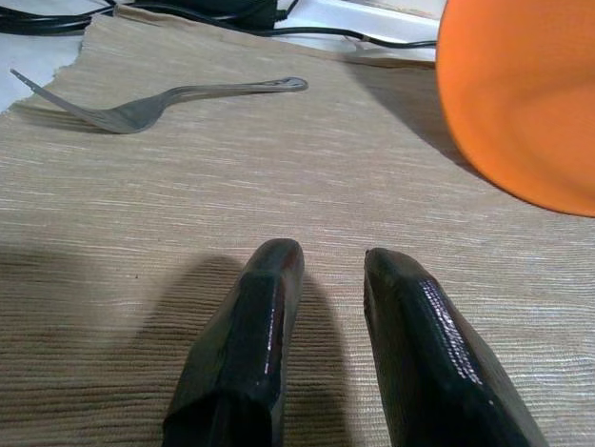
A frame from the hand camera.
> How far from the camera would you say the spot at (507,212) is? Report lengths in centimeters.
19.4 cm
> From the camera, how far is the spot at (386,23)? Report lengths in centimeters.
45.1 cm
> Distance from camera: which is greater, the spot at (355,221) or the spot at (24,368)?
the spot at (355,221)
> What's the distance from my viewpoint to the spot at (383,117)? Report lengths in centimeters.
26.2 cm
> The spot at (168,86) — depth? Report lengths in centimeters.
23.7 cm
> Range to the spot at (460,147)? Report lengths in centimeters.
21.8 cm
